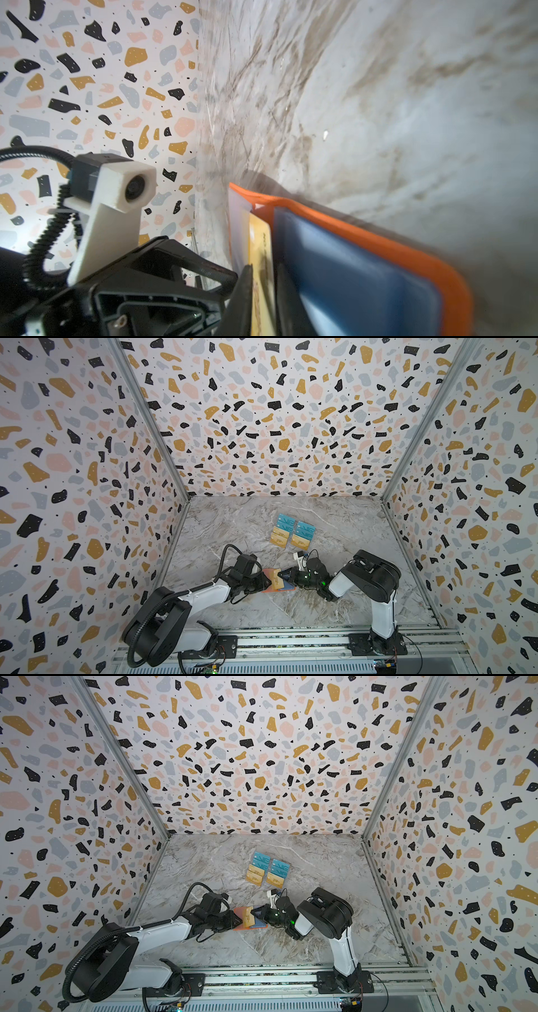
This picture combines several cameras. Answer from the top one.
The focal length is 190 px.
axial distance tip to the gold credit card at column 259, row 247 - 0.8 cm
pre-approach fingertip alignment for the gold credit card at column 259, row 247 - left 0.2 cm, up 0.8 cm
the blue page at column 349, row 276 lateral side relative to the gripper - right
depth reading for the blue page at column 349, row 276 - 6.4 cm
